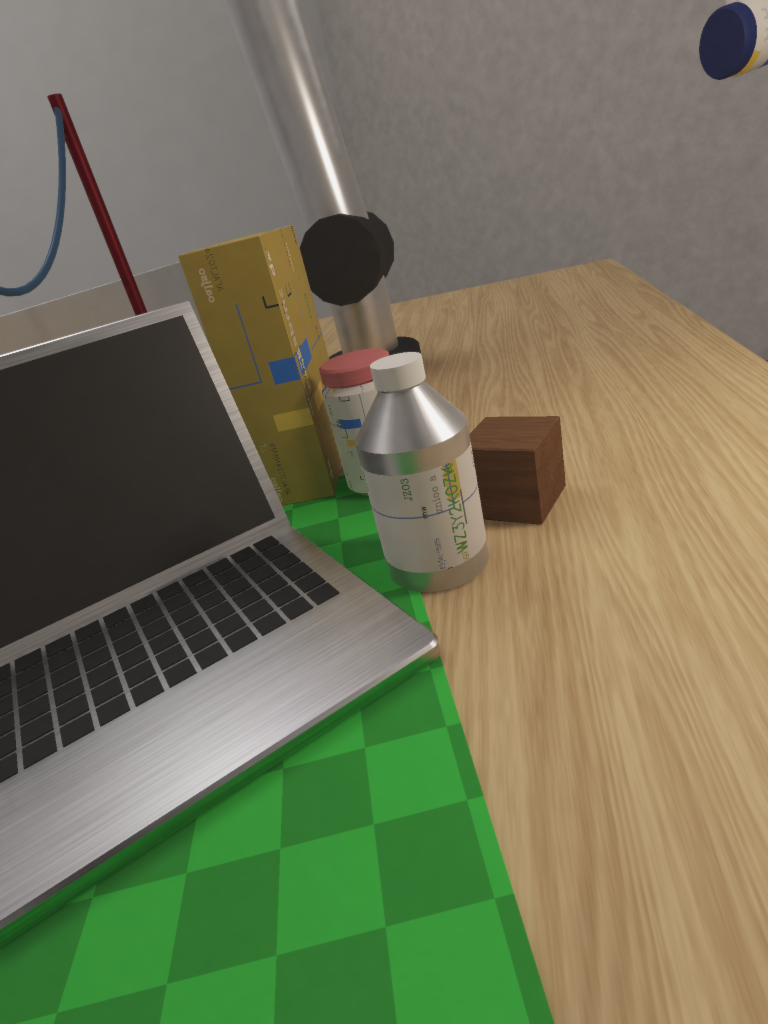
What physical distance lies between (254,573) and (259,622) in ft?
0.196

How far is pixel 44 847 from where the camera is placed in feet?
0.835

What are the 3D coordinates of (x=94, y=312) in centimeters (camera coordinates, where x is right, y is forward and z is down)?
(-51.9, 106.6, -35.8)

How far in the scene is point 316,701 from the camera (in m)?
0.295

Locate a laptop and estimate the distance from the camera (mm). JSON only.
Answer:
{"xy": [154, 608], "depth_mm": 404}

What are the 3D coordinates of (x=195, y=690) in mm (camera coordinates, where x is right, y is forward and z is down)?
(-102, 322, 97)

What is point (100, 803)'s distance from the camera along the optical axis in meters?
0.269

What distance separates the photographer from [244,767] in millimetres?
270

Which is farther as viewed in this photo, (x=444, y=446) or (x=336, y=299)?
(x=336, y=299)

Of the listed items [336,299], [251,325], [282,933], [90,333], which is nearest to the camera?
[282,933]

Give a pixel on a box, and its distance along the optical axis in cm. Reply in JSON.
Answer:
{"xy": [269, 354], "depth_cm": 46.9}

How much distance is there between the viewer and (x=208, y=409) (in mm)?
447

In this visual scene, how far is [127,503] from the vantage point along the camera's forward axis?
421mm

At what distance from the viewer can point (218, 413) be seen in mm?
450

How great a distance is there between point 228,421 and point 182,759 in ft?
0.835

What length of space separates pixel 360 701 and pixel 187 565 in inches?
7.99

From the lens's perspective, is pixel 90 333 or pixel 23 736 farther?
pixel 90 333

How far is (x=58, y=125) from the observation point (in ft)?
2.124

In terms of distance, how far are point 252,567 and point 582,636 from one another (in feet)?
0.748
